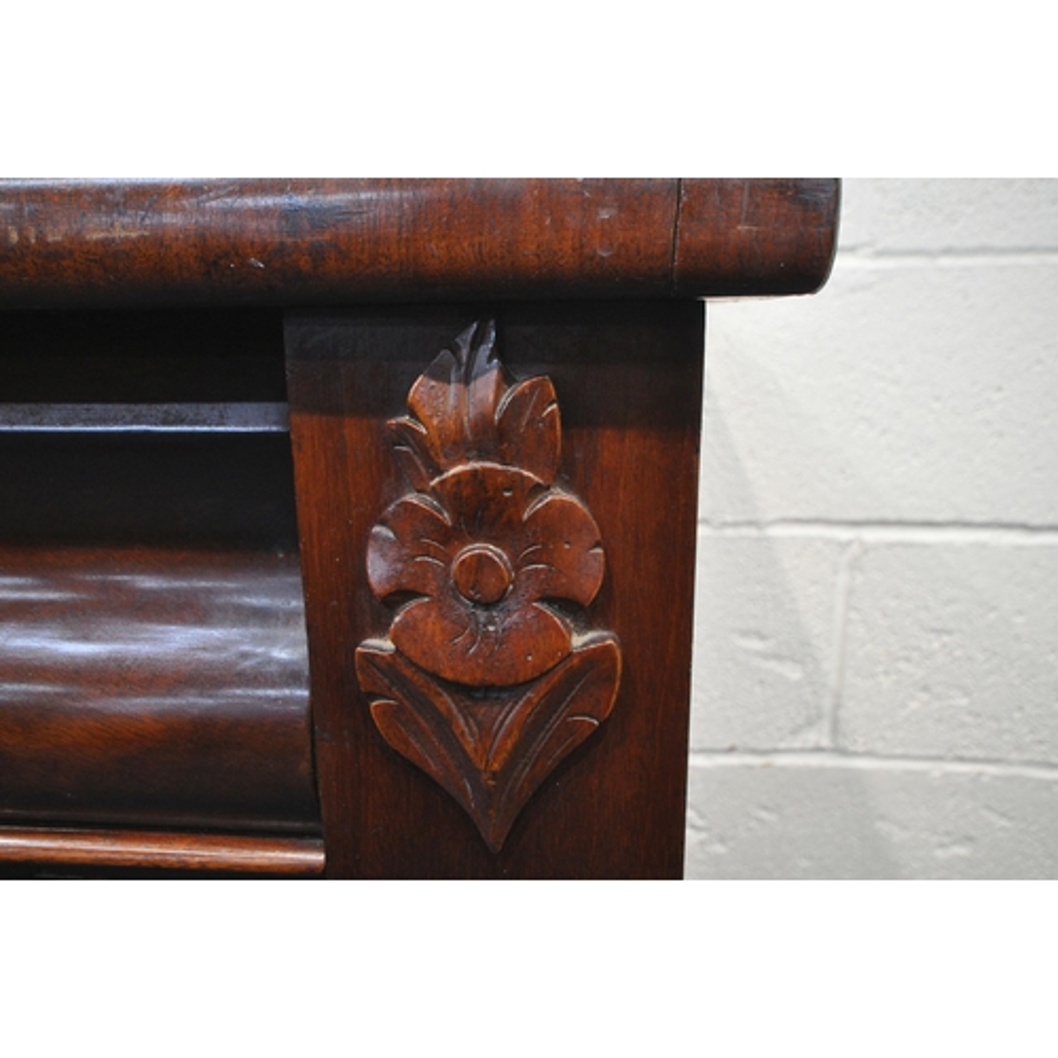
Input: Before I do anything, I need to know how wide the carved floral motif is.
Output: 9.9 centimetres.
Input: Along whichever side is longest, how long is the carved flower petal at x=481, y=642?
Output: 8.0 centimetres.
Input: Estimate the distance that separates the white brick at x=762, y=642 and the carved flower petal at x=481, y=642.
Output: 56.0 centimetres.
Input: From end to end, how long is the carved floral motif?
Output: 23.1 centimetres.
Input: Quick one: depth of the carved flower petal at x=481, y=642?
Output: 53.3 centimetres.
